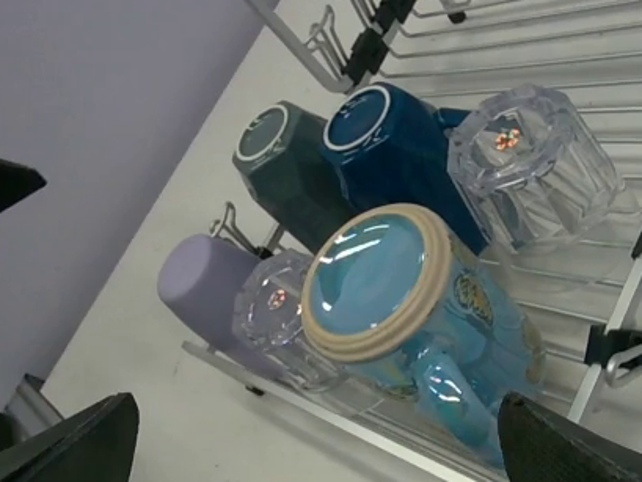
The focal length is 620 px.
| nearer item, the surface at (462,272) vs the surface at (278,454) | the surface at (462,272) |
| more distant: the surface at (413,306) or the surface at (273,165) | the surface at (273,165) |
| the surface at (462,272) / the surface at (5,360) distance | 74 cm |
| the surface at (171,316) depth | 69 cm |
| the surface at (5,360) camera distance | 81 cm |
| the surface at (572,361) depth value | 37 cm |
